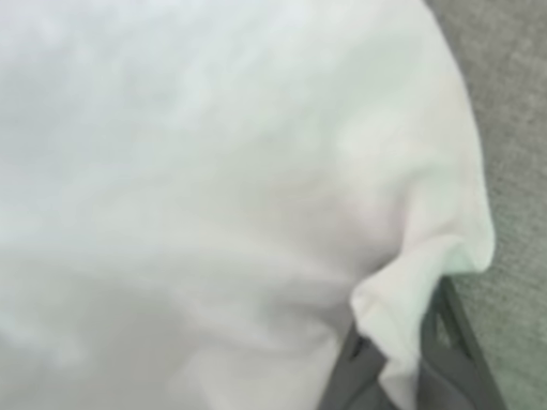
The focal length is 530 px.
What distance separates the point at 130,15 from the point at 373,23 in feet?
0.119

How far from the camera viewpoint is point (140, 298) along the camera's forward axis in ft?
0.291

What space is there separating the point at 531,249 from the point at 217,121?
5.7 cm

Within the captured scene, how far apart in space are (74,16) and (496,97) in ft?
0.221

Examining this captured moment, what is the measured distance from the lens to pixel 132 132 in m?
0.088

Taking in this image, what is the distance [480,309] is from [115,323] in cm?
6.1

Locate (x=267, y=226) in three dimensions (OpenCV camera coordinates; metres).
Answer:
(-0.001, 0.003, 0.088)

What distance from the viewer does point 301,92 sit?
86 millimetres

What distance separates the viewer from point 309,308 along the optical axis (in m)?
0.088

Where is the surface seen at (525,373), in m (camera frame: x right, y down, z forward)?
(0.045, 0.031, 0.086)

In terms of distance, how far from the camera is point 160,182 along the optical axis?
0.291 feet

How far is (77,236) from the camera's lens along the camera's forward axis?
0.088m

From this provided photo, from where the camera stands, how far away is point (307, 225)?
0.287 ft

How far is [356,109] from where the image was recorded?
8.5 cm

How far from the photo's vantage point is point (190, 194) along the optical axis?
88mm

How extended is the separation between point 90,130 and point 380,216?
0.152 feet

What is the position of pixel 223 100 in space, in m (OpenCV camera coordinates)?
(-0.007, -0.016, 0.087)
